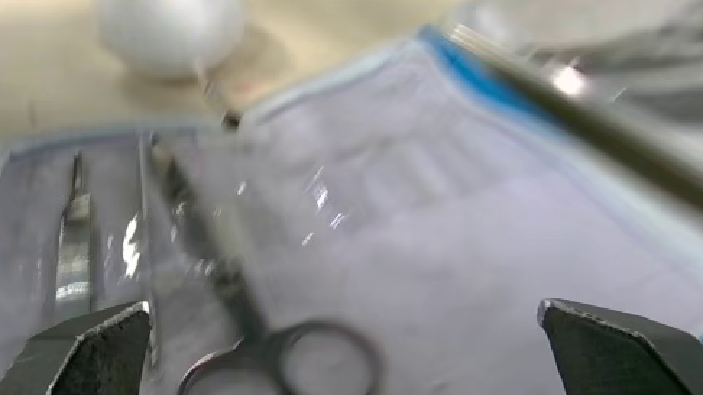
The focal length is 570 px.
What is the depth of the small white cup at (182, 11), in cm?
25.8
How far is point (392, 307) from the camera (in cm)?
14.3
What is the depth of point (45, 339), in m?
0.075
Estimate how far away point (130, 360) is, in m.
0.092
